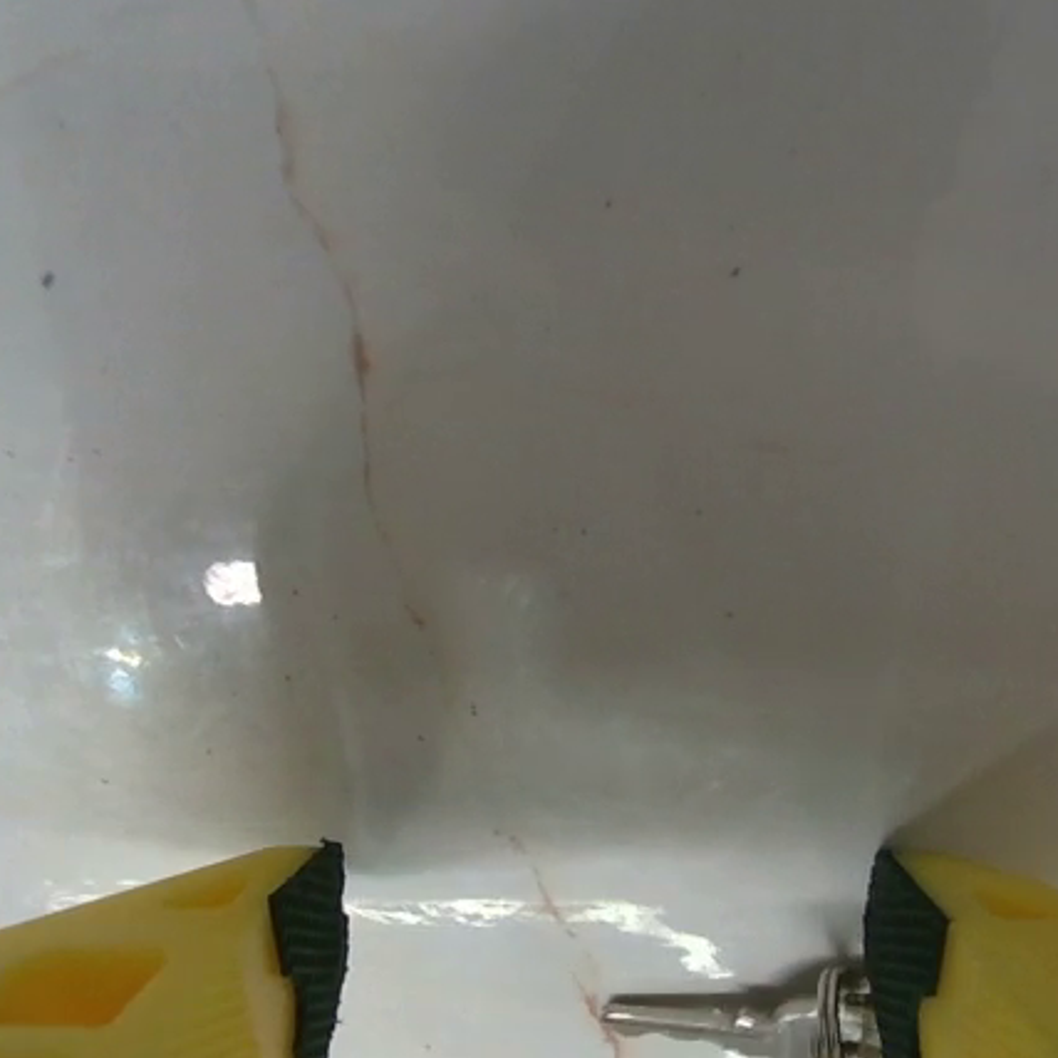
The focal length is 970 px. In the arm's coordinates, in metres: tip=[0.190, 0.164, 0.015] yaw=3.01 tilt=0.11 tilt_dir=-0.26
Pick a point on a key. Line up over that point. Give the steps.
Key: pixel (729, 1017)
Where the gripper would land: (610, 886)
Offset right in the image ≈ 0.013 m
Offset up in the image ≈ -0.017 m
Image right, in the arm's axes = (cos(yaw), sin(yaw)) = (cos(3.01), sin(3.01)) = (-0.991, 0.131)
Image up, in the arm's axes = (-sin(yaw), cos(yaw)) = (-0.131, -0.991)
Move = offset right * image right + offset up * image up = 0.013 * (-0.991, 0.131) + (-0.017) * (-0.131, -0.991) = (-0.011, 0.019) m
Target = tip + move = (0.190, 0.164) + (-0.011, 0.019) = (0.179, 0.183) m
Distance to move = sqrt((-0.011)^2 + 0.019^2) = 0.022 m
Lined up before the move (within 0.02 m)? 0.022 >= 0.02, so no
